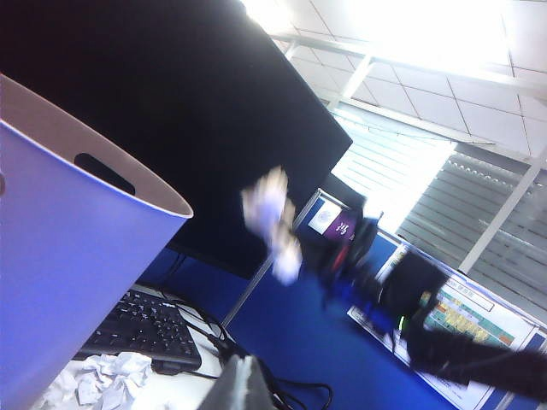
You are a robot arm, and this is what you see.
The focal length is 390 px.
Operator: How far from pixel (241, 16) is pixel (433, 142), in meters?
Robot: 2.084m
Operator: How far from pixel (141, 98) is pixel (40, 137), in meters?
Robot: 0.167m
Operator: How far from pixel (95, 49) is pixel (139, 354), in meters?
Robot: 0.381m
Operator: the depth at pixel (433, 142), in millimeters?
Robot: 2341mm
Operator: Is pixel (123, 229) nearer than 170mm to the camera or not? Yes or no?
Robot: No
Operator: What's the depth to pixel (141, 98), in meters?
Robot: 0.492m
